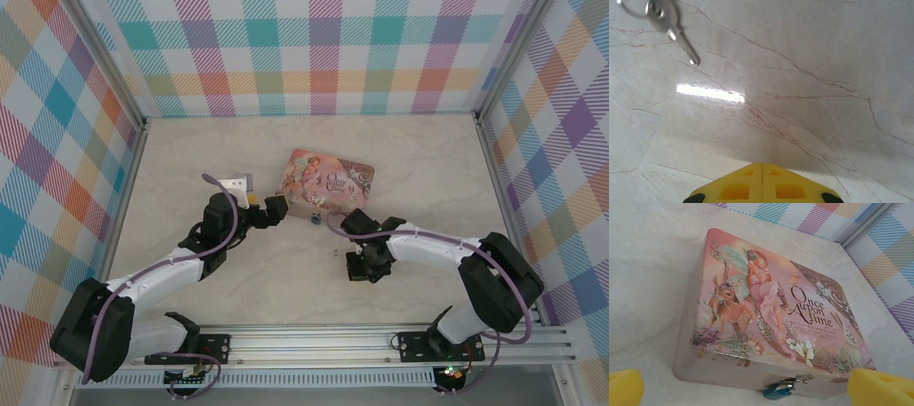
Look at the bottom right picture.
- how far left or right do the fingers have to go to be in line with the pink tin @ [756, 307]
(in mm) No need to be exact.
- Right by 14 mm
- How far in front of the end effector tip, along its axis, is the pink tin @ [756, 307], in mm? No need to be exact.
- 130 mm
